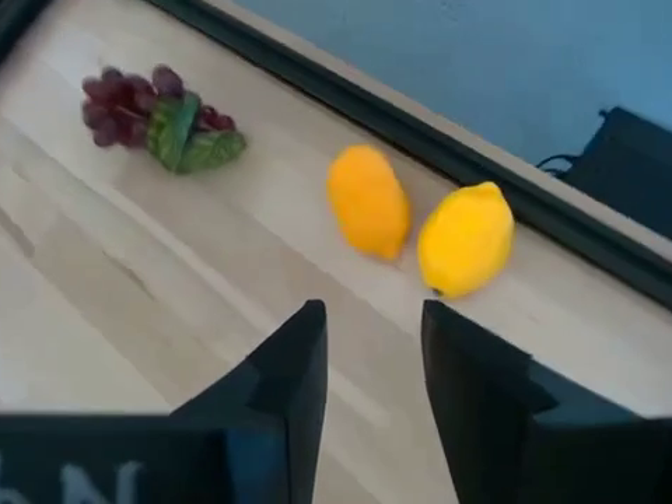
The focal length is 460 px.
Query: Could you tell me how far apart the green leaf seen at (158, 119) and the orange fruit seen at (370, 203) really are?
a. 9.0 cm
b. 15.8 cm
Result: b
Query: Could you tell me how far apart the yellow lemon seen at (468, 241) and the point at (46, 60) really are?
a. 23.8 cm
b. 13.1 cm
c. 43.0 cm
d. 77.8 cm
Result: c
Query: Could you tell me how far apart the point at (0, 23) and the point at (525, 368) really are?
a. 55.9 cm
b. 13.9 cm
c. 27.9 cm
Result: a
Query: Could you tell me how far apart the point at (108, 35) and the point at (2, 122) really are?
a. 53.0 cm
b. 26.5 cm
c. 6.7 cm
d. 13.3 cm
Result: d
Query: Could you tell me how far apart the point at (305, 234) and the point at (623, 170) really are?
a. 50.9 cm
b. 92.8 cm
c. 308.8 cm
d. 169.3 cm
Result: a
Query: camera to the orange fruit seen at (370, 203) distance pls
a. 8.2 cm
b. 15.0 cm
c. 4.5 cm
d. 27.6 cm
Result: d
